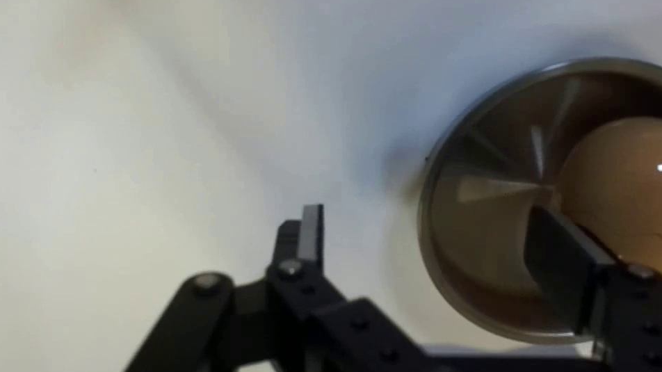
In this photo, does the pan @ (483,231) lie less than 10 cm from the point the shot was taken from?
no
Can you tell if the surface at (83,353) is closer to the camera than the surface at (570,77)?
no
How far is the surface at (190,117) to the pan @ (483,231)?
Just about 11.2 cm.
i need the depth for the brown egg @ (639,193)
Looks like 15.8 cm.
From this vantage point, how far off is the surface at (319,1)?
16.6 cm from the camera.
What's the camera depth reading for the surface at (190,117)?
Estimated at 18.1 cm.
Tell me the distance between the camera and the surface at (144,81).
Approximately 17.6 cm.
Straight-line distance, the brown egg @ (639,193) to the surface at (503,211)?
Roughly 4.1 cm.
